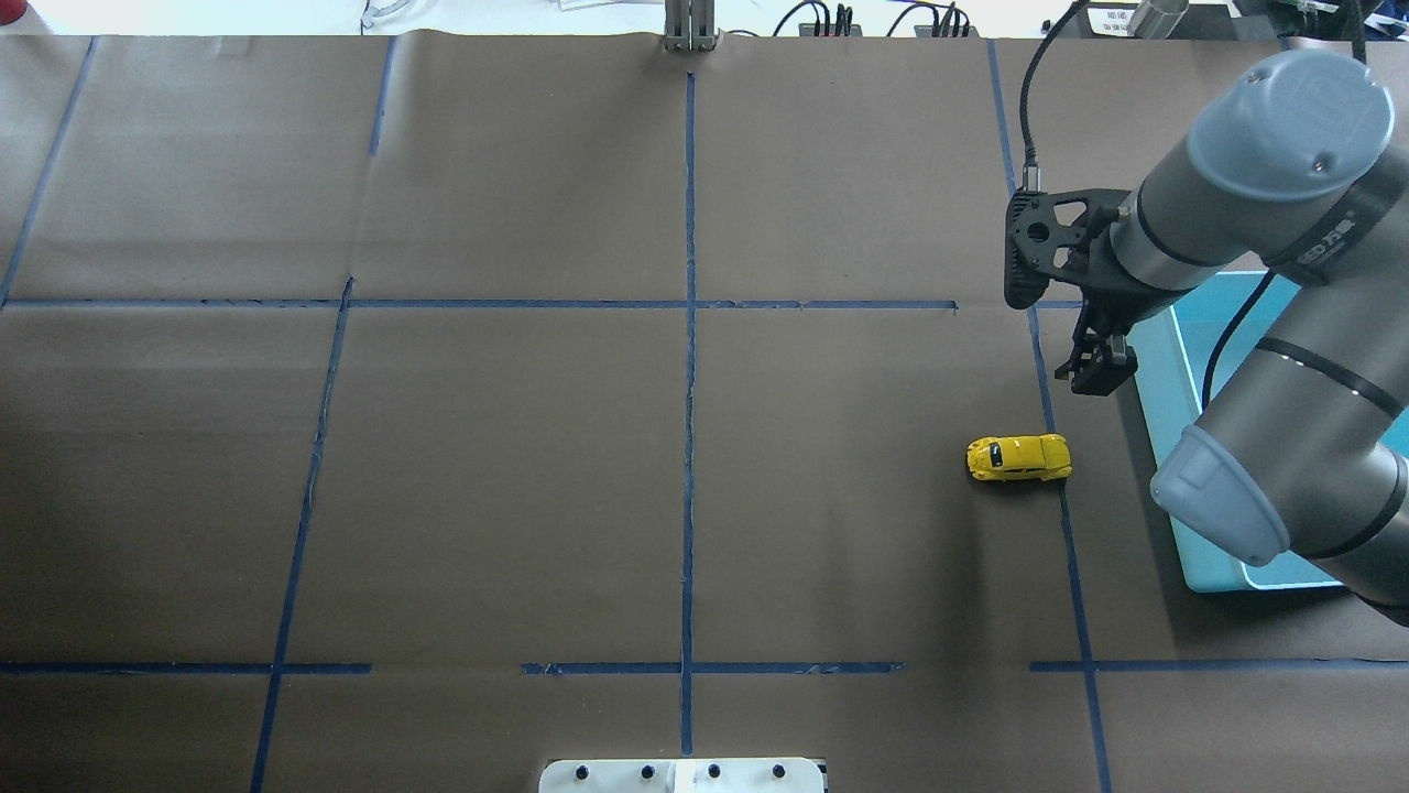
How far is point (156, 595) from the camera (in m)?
0.774
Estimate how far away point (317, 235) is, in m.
0.929
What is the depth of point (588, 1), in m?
1.199
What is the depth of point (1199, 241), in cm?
45.2
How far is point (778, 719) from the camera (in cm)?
74.0
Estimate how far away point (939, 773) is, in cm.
72.8
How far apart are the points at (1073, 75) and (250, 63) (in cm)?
109.4
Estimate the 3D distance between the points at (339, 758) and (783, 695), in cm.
42.3
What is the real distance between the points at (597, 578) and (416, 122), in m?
0.622
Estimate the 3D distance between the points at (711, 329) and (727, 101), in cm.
32.8
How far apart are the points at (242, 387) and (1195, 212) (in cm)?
90.1
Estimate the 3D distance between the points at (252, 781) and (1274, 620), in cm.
100.9
